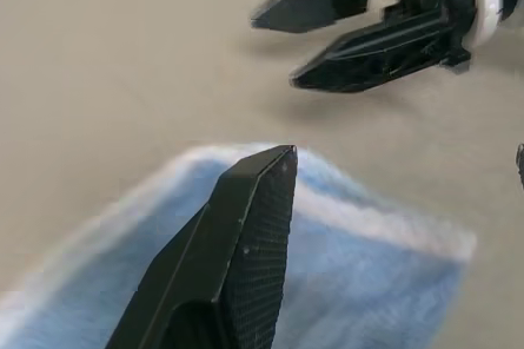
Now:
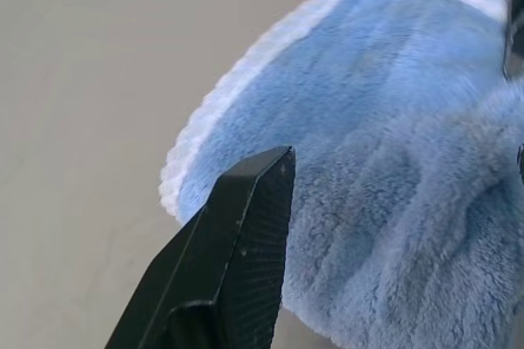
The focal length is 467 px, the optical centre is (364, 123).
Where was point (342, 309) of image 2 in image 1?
out of view
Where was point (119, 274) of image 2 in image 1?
out of view
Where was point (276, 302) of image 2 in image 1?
on the gripper
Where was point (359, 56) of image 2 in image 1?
hidden
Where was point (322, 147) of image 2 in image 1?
out of view
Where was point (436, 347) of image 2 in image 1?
out of view
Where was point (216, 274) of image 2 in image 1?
on the gripper
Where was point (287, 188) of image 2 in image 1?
on the gripper
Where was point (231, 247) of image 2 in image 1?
on the gripper
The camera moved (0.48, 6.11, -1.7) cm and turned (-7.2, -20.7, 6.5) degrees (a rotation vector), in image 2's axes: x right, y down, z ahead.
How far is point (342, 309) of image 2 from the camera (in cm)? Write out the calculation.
Same point in image 1: out of view, so can't triangulate
Depth: about 12.0 cm
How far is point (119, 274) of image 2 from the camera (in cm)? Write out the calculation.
Same point in image 1: out of view, so can't triangulate
Depth: about 17.8 cm
